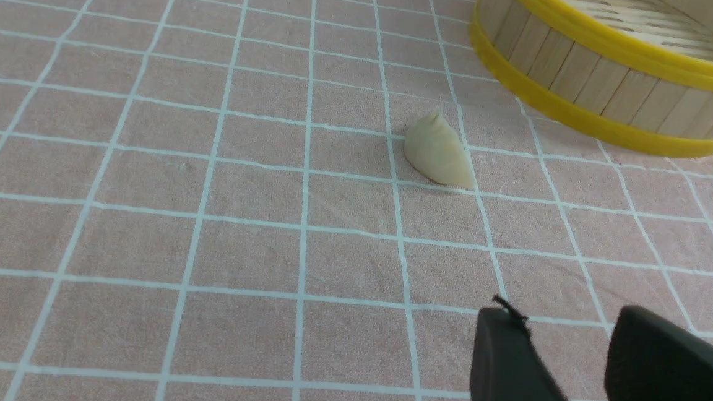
Determine whether the steamer located at (x=604, y=72) is positioned at a distance of less than 800 mm from the camera. Answer yes or no.
yes
Between the spot at pixel (x=59, y=67) and the spot at pixel (x=406, y=297), which is nearer the lens?
the spot at pixel (x=406, y=297)
Camera distance of the spot at pixel (x=641, y=284), in millimeters?
306 mm
The spot at pixel (x=101, y=236) or the spot at pixel (x=19, y=41), farther from camera?
the spot at pixel (x=19, y=41)
What's the camera depth reading for the spot at pixel (x=544, y=54), in millimeters?
372 mm
